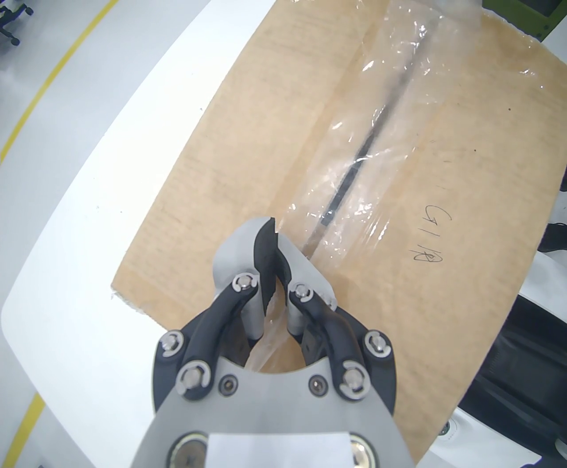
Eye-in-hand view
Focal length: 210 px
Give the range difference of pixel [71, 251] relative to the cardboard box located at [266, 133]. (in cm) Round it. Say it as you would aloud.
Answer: twenty-two centimetres
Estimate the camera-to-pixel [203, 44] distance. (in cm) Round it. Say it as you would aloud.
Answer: thirty-seven centimetres
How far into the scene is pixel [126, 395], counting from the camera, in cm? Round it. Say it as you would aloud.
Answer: thirty-two centimetres
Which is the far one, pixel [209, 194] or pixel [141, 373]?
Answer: pixel [141, 373]
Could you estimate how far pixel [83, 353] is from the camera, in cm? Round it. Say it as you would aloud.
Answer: thirty-four centimetres
